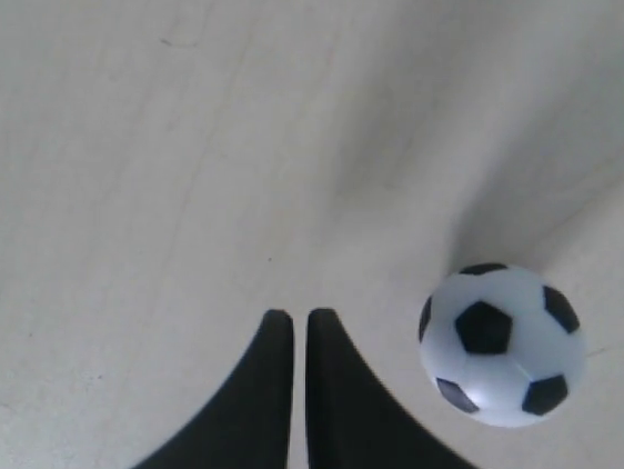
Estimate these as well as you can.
Operator: depth of point x=592, y=263
[centimetres]
Robot: 14.3 centimeters
Operator: Seen from the camera, which is farther off, point x=149, y=309 or the soccer ball seen at x=500, y=342?
Robot: Point x=149, y=309
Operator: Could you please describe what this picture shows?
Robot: A black and white soccer ball rests on a pale, slightly marked surface, with two dark gripper fingers reaching in from the bottom edge.
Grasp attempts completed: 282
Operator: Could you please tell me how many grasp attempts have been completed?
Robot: 282 grasp attempts have been completed.
Operator: Guess how far point x=316, y=218 is from the lens. [centimetres]
Robot: 12.8 centimeters
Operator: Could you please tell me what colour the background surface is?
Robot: Light grey
Operator: camera-to-point x=571, y=236 minus camera-to-point x=424, y=51, in centimetres?
Robot: 2.4 centimeters
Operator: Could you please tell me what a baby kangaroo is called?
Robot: A baby kangaroo is called a joey.
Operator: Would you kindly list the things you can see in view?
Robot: I can see a soccer ball, two gripper fingers and a plain surface.
